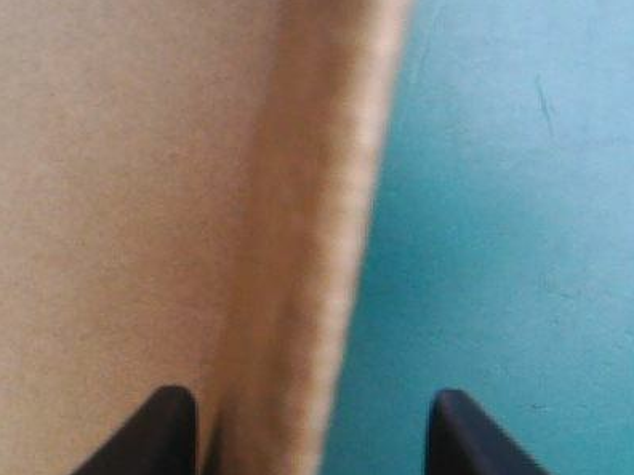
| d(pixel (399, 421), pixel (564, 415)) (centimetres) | 3.5 |
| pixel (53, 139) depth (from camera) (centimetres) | 15.8 |
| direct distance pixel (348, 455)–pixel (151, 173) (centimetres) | 7.5 |
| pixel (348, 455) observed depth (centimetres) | 17.5 |
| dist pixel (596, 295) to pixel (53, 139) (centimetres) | 11.5 |
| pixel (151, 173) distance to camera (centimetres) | 15.9 |
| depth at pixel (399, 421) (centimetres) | 17.3 |
